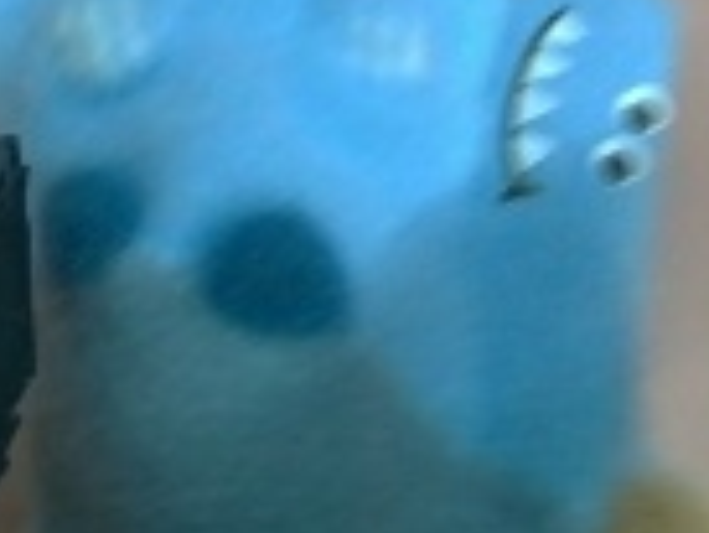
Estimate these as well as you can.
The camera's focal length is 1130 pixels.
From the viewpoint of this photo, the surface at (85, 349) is 9.9cm away.
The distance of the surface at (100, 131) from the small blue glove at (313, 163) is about 2.1cm.
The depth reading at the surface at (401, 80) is 13.0cm.
